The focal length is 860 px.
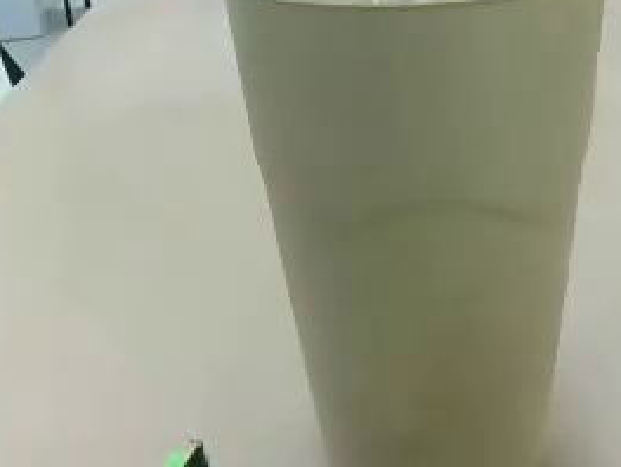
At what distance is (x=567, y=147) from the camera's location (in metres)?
0.179

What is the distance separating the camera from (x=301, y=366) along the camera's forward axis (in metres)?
0.313

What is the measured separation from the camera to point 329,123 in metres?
0.169

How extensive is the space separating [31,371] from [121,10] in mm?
552

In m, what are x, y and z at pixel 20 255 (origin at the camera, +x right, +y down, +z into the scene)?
(-0.143, 0.012, 0.406)

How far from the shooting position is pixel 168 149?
1.634ft

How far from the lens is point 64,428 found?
0.967 feet

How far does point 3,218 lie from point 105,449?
201 millimetres

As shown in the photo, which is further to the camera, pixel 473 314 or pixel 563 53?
pixel 473 314

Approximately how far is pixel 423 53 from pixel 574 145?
4.9 centimetres

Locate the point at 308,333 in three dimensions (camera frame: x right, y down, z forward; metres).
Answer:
(-0.001, 0.026, 0.219)

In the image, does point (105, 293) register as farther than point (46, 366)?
Yes

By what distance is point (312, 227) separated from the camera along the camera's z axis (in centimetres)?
19.0

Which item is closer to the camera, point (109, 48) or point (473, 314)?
point (473, 314)

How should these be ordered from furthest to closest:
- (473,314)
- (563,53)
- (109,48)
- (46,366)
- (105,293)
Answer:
(109,48) > (105,293) > (46,366) > (473,314) > (563,53)

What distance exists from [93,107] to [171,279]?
0.240 metres

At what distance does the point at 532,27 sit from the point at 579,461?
0.156m

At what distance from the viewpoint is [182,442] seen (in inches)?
11.16

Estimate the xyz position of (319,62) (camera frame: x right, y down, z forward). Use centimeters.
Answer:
(0.1, -3.3, 16.2)

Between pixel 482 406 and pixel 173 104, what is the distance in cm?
40.1

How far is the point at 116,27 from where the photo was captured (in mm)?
750

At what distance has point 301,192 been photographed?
186 millimetres

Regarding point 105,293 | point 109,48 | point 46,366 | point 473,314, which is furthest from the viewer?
point 109,48
